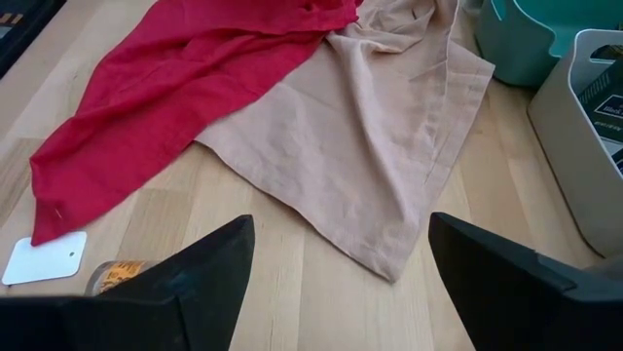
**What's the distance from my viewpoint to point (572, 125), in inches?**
10.7

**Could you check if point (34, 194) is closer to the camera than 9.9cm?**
No

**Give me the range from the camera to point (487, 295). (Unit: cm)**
7.7

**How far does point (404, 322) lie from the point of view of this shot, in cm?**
22.4

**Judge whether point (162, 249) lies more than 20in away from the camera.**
No

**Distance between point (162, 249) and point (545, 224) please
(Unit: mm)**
315

